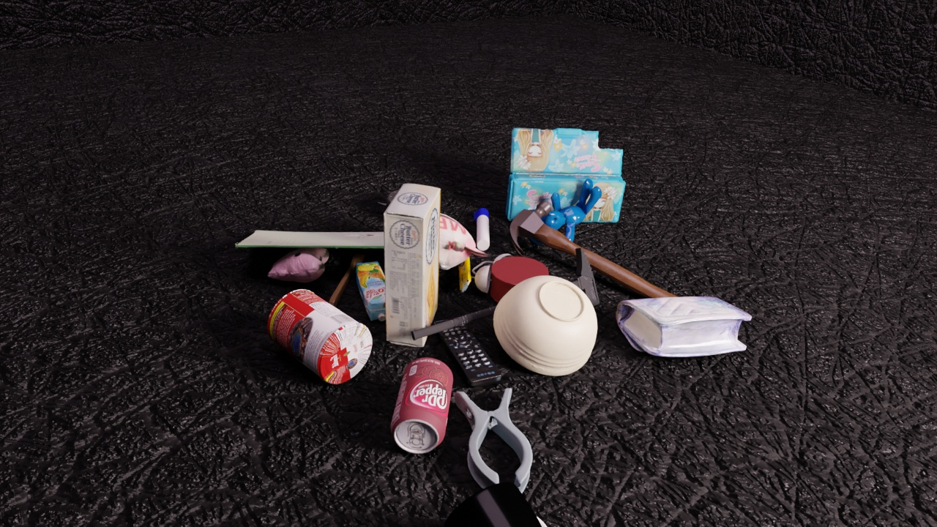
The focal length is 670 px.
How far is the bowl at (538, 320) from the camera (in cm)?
93.4
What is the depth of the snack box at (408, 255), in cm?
95.0
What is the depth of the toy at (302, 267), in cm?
108.4
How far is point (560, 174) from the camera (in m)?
1.282
